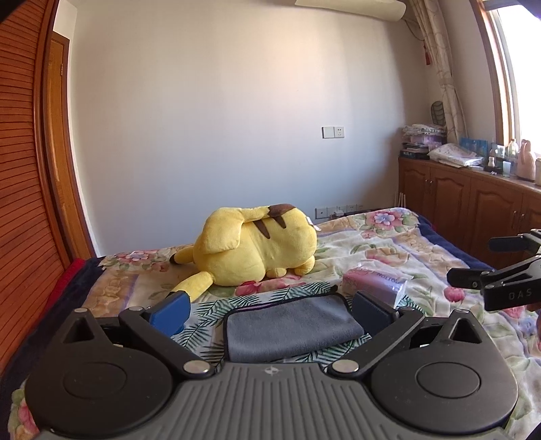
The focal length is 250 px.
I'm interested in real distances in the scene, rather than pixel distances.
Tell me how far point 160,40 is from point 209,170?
1.056 metres

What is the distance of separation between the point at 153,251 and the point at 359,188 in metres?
1.517

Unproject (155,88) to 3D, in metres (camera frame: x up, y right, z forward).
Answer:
(0.980, -0.793, 1.349)

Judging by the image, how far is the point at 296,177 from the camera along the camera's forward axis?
68.70 inches

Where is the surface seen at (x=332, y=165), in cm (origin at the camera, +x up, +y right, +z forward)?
(50.3, 43.0, 175.3)

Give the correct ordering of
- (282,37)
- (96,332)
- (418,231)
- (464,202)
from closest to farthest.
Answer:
1. (96,332)
2. (418,231)
3. (464,202)
4. (282,37)

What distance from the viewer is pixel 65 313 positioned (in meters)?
0.512

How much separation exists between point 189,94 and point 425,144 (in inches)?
66.45

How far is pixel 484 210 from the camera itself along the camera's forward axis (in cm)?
103.7

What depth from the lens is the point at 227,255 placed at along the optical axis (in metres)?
0.702

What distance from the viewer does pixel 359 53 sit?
4.823 ft

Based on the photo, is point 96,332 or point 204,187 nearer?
point 96,332

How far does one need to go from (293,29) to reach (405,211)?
57.46 inches

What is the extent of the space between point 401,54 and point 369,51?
32.4cm

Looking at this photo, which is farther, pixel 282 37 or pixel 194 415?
pixel 282 37

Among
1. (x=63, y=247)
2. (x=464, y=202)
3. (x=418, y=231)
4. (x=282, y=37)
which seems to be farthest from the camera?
(x=282, y=37)

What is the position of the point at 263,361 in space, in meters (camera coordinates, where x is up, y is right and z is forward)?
(-0.242, -0.020, 0.441)

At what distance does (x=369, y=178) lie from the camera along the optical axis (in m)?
1.827

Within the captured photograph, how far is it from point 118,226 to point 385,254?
5.780ft

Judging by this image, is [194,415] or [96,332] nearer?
[194,415]

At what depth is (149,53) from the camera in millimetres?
1235

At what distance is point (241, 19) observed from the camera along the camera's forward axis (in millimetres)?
1262

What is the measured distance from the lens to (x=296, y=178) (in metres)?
1.748
